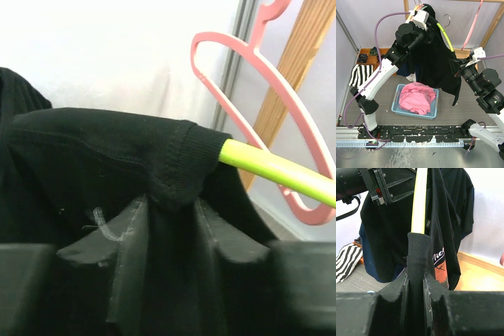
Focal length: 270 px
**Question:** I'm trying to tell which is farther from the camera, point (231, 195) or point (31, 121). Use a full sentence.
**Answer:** Comparing point (31, 121) and point (231, 195), the more distant object is point (31, 121).

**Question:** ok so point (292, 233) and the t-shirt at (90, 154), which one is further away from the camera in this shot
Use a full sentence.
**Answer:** When point (292, 233) and the t-shirt at (90, 154) are compared by camera distance, the farther is point (292, 233).

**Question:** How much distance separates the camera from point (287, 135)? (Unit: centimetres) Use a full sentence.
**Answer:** Relative to the camera, point (287, 135) sits at a depth of 68.0 cm.

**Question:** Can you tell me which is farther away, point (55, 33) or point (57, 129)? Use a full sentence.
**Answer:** Comparing how far point (55, 33) and point (57, 129) are from the camera, the farther is point (55, 33).

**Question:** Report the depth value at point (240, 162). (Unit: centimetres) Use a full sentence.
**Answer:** In camera coordinates, point (240, 162) has a depth of 11.0 cm.

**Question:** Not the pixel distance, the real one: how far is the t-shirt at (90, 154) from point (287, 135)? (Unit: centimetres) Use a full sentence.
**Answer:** The distance separating the t-shirt at (90, 154) and point (287, 135) is roughly 63.9 cm.

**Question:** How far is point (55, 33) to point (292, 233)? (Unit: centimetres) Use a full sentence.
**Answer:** Point (292, 233) lies at a distance from point (55, 33) of about 69.8 cm.

